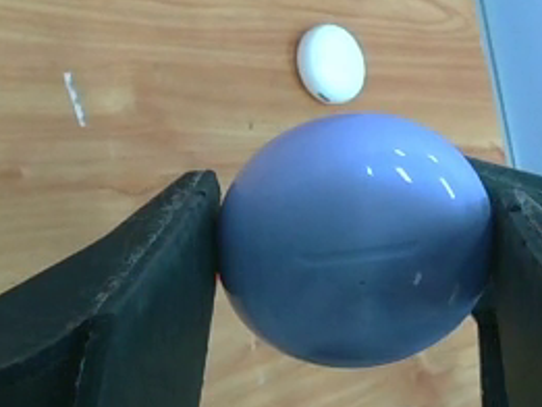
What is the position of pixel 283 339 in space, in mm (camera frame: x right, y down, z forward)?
(2, 23, 144)

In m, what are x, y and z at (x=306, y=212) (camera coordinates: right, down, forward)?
(0.006, 0.001, 0.133)

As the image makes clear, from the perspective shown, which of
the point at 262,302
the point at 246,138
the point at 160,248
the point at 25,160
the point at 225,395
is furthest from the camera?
the point at 246,138

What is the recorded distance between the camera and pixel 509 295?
13.0 cm

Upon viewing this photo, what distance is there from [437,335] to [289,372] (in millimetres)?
311

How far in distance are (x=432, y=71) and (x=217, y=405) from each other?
29.8 cm

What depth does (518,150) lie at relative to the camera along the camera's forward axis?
2.421 feet

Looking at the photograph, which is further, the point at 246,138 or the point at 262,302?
the point at 246,138

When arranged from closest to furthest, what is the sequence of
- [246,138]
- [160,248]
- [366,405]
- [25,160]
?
[160,248] < [25,160] < [246,138] < [366,405]

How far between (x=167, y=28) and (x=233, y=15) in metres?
0.049

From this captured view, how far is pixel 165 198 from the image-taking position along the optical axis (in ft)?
0.450

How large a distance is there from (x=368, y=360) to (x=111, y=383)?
0.065 meters

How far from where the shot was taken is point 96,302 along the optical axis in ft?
0.308

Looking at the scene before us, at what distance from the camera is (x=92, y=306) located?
3.64 inches

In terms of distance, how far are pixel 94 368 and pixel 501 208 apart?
0.078 metres

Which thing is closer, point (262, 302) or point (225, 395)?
point (262, 302)

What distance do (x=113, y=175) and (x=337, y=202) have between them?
0.274 metres

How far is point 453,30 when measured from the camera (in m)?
0.617

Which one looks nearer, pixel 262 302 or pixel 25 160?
pixel 262 302

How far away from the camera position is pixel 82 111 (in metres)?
0.384

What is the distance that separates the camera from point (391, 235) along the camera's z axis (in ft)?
0.430

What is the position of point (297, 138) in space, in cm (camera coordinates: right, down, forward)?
(0.5, -1.1, 13.7)

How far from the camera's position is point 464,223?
0.133m
